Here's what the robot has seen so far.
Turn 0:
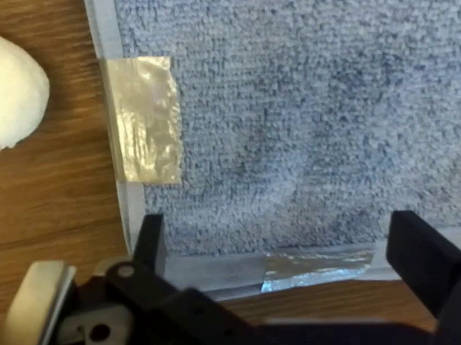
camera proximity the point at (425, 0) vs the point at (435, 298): the point at (435, 298)
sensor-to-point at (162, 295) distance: 3.9 in
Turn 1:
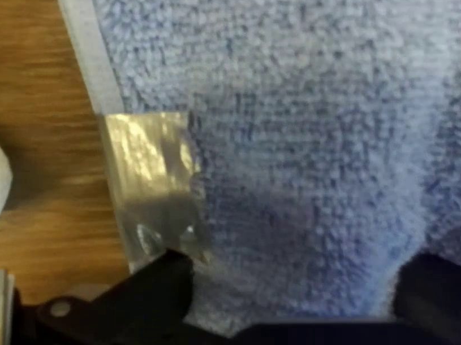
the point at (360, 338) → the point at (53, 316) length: 2.7 in
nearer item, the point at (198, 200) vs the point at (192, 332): the point at (192, 332)
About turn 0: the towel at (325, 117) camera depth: 6.7 in
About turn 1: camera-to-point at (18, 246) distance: 5.9 in
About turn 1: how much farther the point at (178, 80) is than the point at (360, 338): 1.6 in
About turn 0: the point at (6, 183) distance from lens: 7.2 in
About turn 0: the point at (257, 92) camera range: 6.6 in
